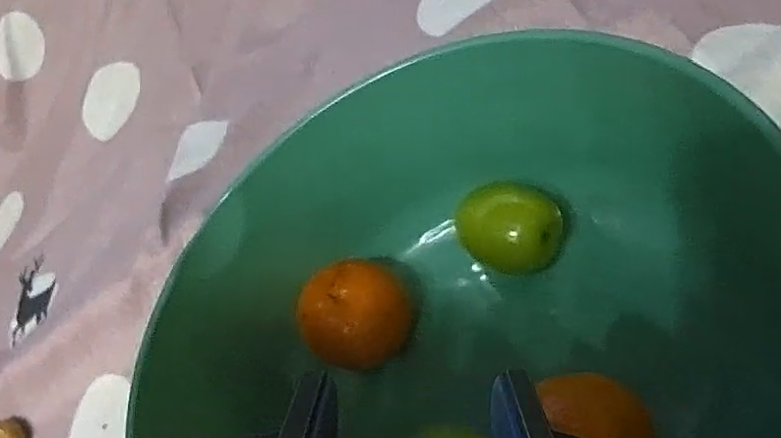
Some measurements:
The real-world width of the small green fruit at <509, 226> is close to 0.042 m.
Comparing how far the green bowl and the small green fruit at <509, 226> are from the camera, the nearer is the green bowl.
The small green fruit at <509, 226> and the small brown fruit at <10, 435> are 0.339 m apart.
